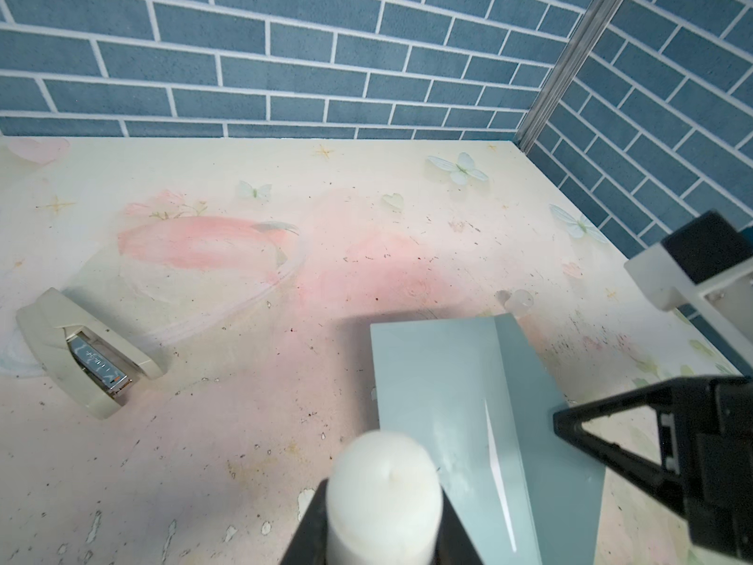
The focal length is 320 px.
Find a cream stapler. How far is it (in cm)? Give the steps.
Location: (85, 356)
Edge pixels: (56, 383), (104, 324)
Size in pixels = sqrt((104 - 56)^2 + (383 - 324)^2) = 76 px
Real size: about 5.5 cm
Depth = focal length * real size / size in pixels = 320 * 5.5 / 76 = 23.2 cm
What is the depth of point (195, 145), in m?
0.430
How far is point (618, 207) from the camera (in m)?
0.617
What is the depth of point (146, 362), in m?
0.247
